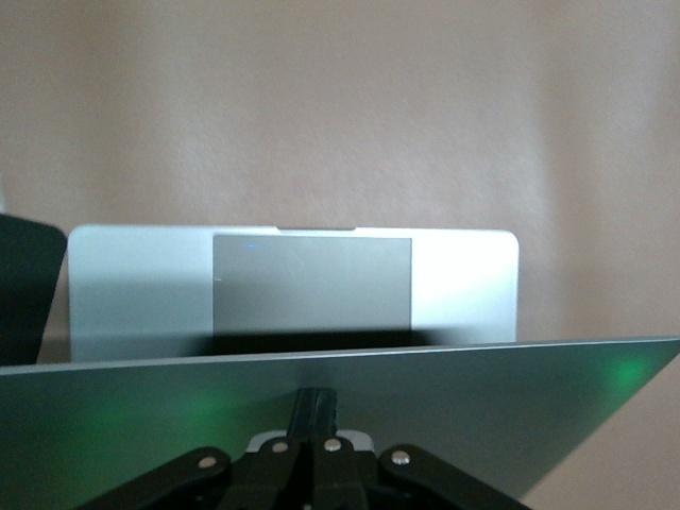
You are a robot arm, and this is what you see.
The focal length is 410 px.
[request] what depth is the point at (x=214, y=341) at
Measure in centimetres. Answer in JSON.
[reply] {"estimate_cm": 26.7}
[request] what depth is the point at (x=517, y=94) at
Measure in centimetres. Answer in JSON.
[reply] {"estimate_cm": 31.2}
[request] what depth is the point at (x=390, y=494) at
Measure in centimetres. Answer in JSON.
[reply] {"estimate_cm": 10.6}
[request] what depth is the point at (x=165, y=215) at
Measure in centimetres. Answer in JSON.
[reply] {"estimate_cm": 26.5}
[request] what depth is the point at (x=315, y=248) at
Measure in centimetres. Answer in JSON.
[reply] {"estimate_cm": 28.0}
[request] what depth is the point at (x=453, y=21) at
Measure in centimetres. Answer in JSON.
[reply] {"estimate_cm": 30.0}
